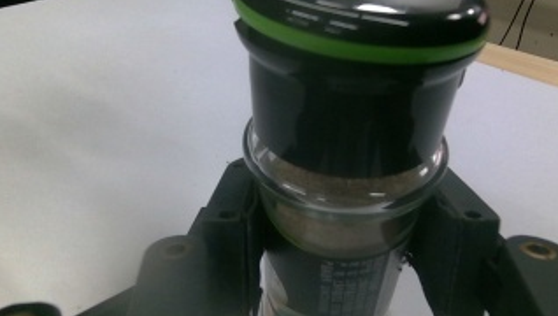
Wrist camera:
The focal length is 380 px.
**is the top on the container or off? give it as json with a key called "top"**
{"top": "on"}

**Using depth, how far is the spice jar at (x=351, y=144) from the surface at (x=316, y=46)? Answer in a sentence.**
The estimated distance from the surface at (x=316, y=46) to the spice jar at (x=351, y=144) is 1.4 centimeters.

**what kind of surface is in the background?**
it's a plain white surface, like a tabletop.

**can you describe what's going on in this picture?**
a black gripper is holding a clear jar with a black top that has a green band around it. there's some brownish powdery or grainy stuff inside the jar and a label with small print on its side. behind it is a plain white surface, with a bit of wooden edge and some dark wires near the top right corner.

